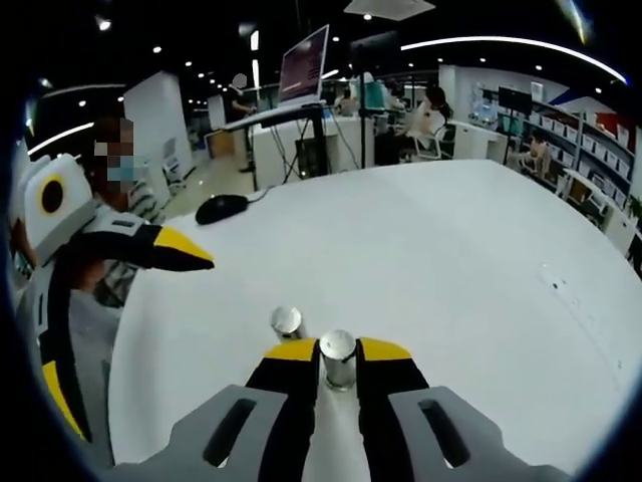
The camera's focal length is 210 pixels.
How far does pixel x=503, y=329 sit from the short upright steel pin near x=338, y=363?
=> About 0.174 m.
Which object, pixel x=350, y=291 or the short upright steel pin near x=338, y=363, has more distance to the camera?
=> Pixel x=350, y=291.
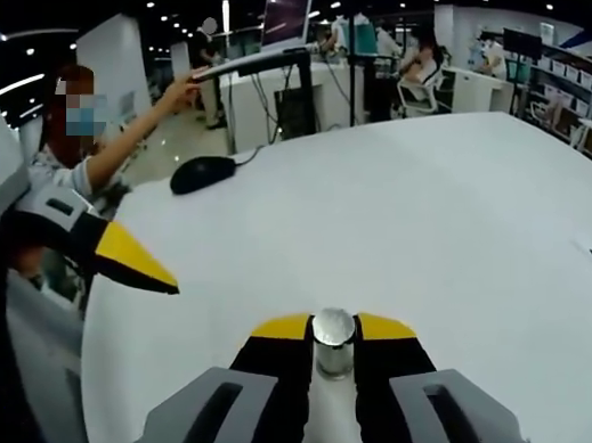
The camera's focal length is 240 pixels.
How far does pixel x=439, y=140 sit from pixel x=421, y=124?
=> About 0.094 m.
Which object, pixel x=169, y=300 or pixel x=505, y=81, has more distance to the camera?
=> Pixel x=505, y=81.
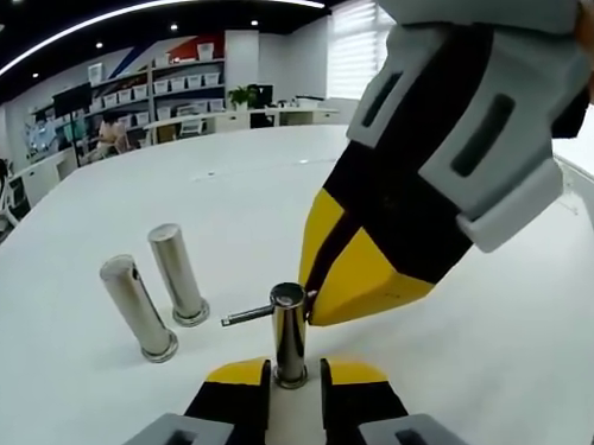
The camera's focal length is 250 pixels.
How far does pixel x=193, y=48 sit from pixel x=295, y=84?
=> About 2.257 m.
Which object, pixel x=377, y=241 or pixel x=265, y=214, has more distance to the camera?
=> Pixel x=265, y=214.
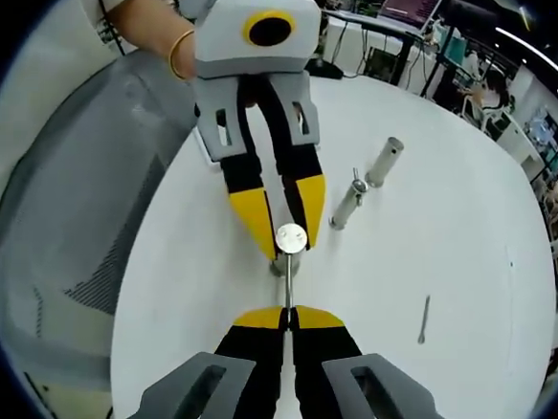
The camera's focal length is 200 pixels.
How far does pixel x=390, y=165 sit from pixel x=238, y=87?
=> About 0.167 m.
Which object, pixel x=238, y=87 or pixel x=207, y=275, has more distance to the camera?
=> Pixel x=207, y=275.
